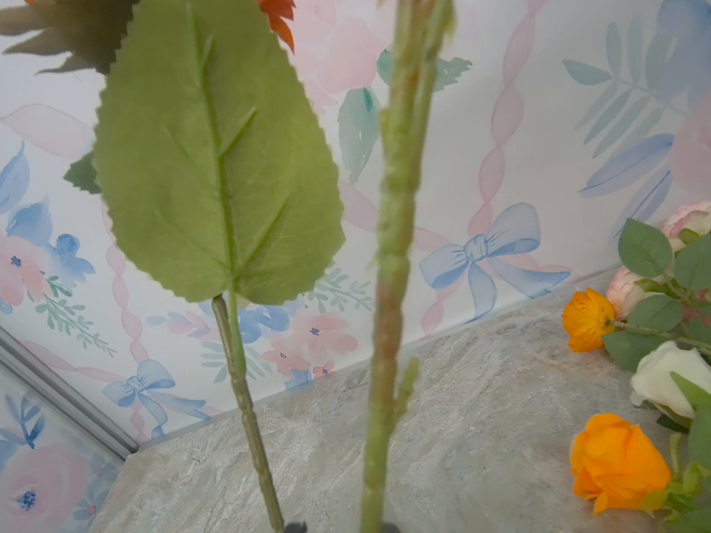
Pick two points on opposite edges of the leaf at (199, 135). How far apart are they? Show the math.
Real size: about 6.3 cm
Opposite edges: (98, 172), (305, 97)
Size in the image = sqrt((305 - 98)^2 + (172 - 97)^2) = 220 px
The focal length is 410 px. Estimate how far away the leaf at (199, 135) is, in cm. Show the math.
Distance = focal length * real size / size in the image = 410 * 6.3 / 220 = 11.7 cm
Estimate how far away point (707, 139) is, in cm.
40.1
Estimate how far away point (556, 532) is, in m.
0.306
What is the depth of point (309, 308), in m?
0.560
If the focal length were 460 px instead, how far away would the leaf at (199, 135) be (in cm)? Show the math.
Distance = focal length * real size / size in the image = 460 * 6.3 / 220 = 13.2 cm
